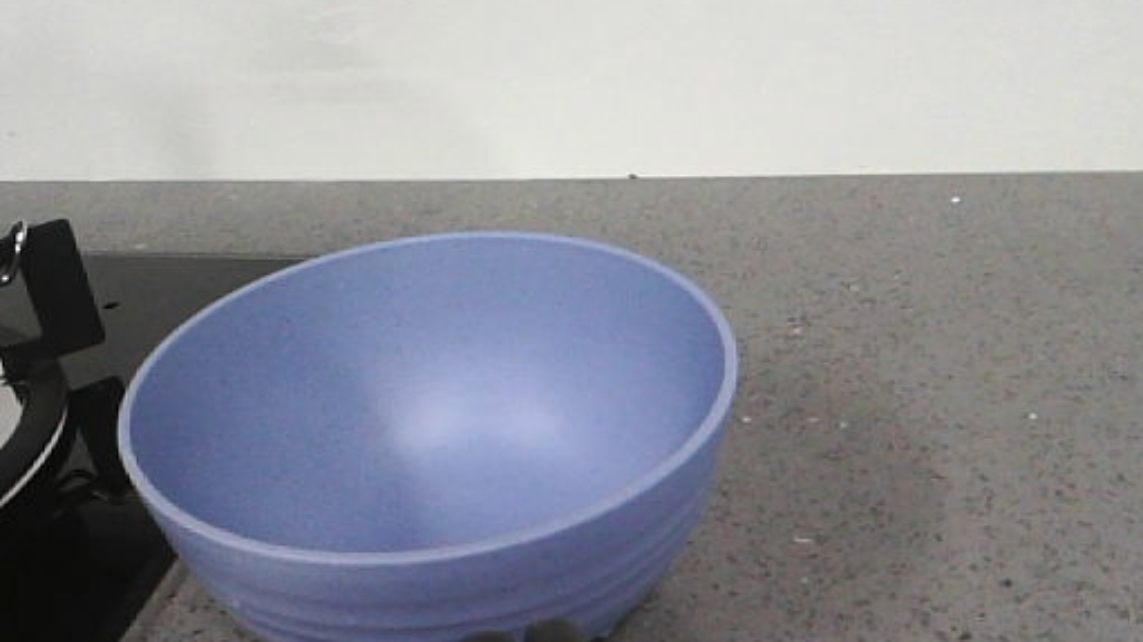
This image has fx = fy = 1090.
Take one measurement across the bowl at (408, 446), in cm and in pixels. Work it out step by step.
Physical span ≈ 13.1 cm
Edges: (167, 536), (736, 361)
Span in the image = √((736 − 167)² + (536 − 361)²) = 595 px
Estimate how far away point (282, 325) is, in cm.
31.2
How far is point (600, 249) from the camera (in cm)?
31.2
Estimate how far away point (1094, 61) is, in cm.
48.5
